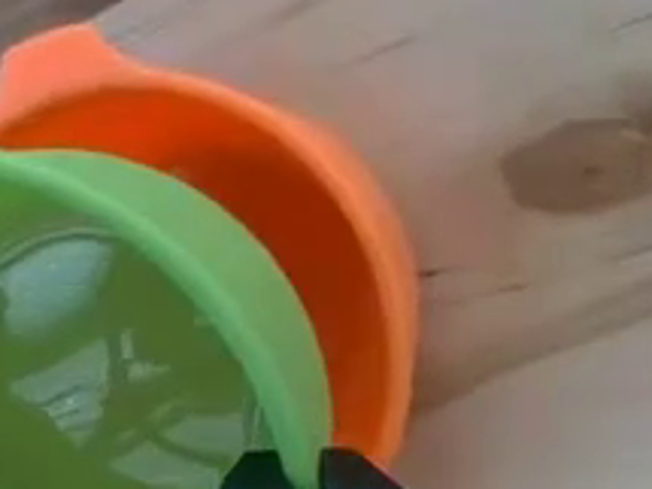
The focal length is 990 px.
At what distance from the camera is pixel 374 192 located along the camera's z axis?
18.4 cm

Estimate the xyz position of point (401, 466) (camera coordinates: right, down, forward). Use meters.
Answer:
(0.015, 0.045, 0.201)

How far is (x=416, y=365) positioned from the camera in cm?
19.8

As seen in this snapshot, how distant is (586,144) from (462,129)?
0.073 feet

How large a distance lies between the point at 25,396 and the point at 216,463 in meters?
0.030

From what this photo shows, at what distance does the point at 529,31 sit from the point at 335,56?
3.5 cm

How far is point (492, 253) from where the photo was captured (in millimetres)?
192

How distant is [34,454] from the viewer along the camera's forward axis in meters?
0.141

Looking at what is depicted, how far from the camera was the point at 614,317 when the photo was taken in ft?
0.620

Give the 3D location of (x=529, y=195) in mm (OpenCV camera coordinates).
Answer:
(37, -9, 189)

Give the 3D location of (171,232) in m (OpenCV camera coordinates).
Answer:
(-0.016, -0.001, 0.103)

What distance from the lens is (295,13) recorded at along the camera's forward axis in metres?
0.193

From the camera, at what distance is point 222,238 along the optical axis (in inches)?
4.59

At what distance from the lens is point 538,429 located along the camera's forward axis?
0.195 meters

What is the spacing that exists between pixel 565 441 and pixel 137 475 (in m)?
0.092

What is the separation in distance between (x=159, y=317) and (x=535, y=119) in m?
0.087

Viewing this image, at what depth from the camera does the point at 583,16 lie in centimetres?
18.4
